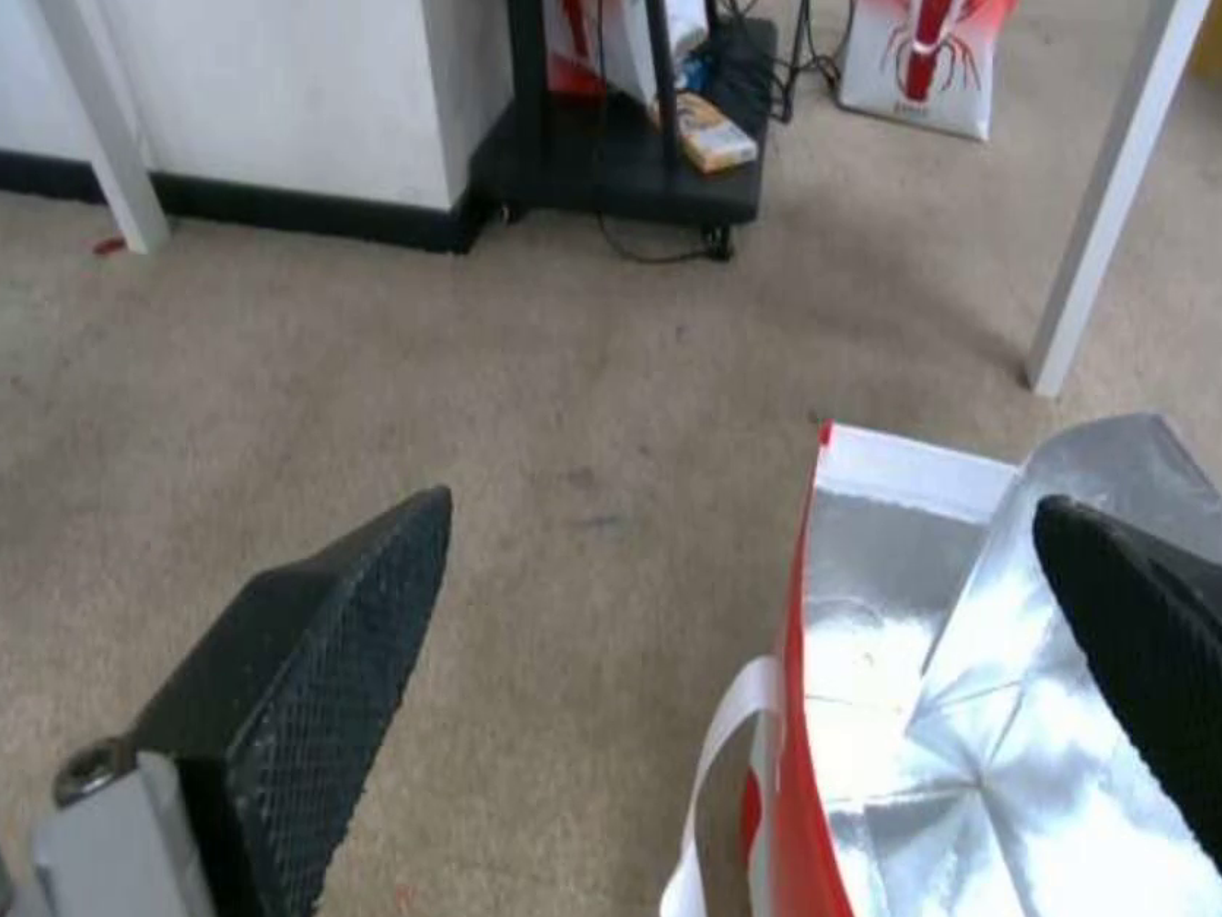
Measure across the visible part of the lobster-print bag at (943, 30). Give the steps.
Actual size: about 24.7 cm
Endpoints: (855, 10), (995, 42)
Size in the image = sqrt((995 - 855)^2 + (42 - 10)^2) = 144 px
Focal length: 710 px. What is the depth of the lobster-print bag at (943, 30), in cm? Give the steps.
Depth = focal length * actual size / size in the image = 710 * 24.7 / 144 = 121.8 cm
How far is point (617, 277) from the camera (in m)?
0.971
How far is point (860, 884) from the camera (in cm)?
47.4
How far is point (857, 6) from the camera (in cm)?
128.6
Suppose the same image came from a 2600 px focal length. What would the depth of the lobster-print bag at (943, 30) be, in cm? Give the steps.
Depth = focal length * actual size / size in the image = 2600 * 24.7 / 144 = 446.0 cm
